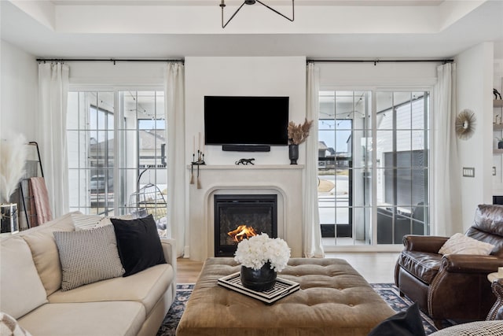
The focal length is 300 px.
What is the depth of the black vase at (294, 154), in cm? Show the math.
Edge pixels: (293, 144), (293, 164)
True size ≈ 28.3 cm
Size in the image = 164 - 144 = 20 px
Distance from the camera = focal length * true size / size in the image = 300 * 28.3 / 20 = 424.5 cm
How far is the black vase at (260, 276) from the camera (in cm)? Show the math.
Edge pixels: (240, 276), (276, 276)
True size ≈ 23.0 cm
Size in the image = 276 - 240 = 36 px
Distance from the camera = focal length * true size / size in the image = 300 * 23.0 / 36 = 191.7 cm
